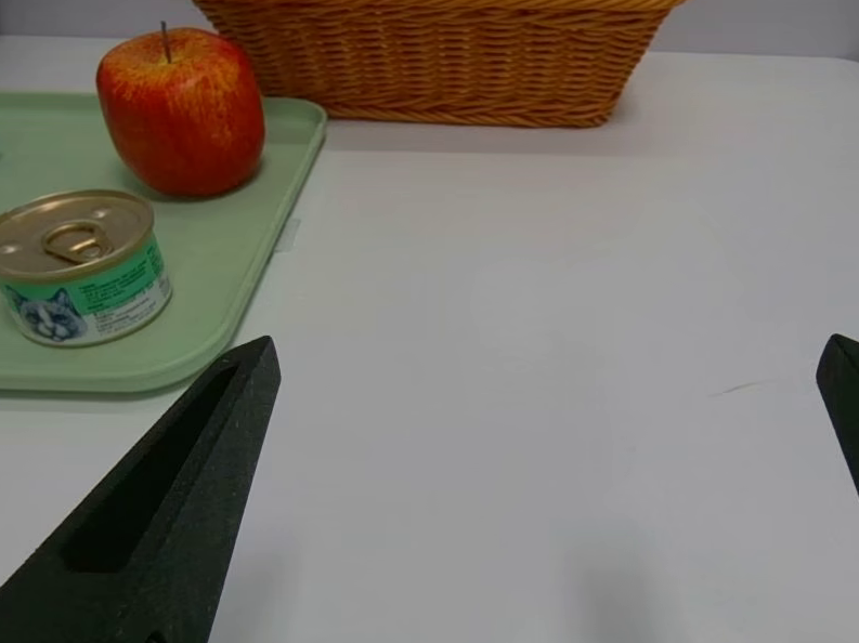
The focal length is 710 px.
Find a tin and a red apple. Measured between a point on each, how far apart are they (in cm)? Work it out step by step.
Tin: pixel (68, 252), depth ≈ 26.7 cm
Red apple: pixel (179, 88), depth ≈ 32.4 cm
Difference in the image plane ≈ 8.9 cm
Depth difference = 32.4 - 26.7 = 5.7 cm
Total distance = sqrt(difference in the image plane^2 + depth difference^2) = sqrt(8.9^2 + 5.7^2) = 10.6 cm
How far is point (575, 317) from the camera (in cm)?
30.3
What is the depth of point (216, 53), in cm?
34.1
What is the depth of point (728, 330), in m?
0.299
